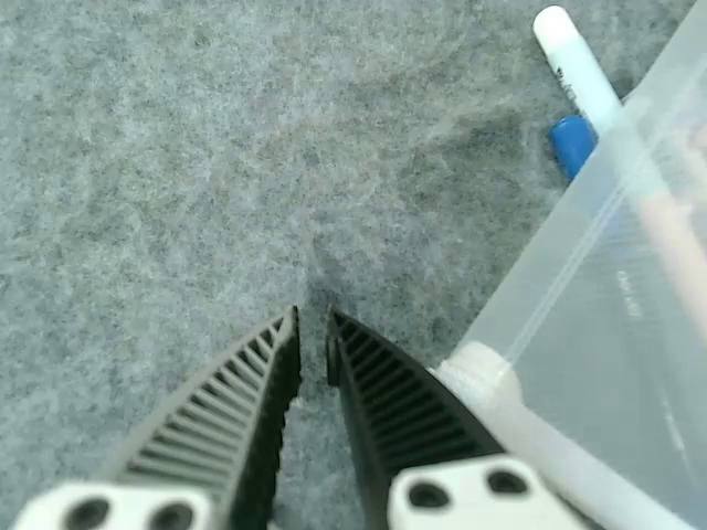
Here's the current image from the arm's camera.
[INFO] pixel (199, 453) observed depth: 87 mm
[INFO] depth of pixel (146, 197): 163 mm
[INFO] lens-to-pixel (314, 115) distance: 167 mm
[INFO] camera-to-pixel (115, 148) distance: 167 mm
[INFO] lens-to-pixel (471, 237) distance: 159 mm
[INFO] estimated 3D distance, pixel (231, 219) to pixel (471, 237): 78 mm
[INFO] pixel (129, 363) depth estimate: 154 mm
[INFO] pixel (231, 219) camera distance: 161 mm
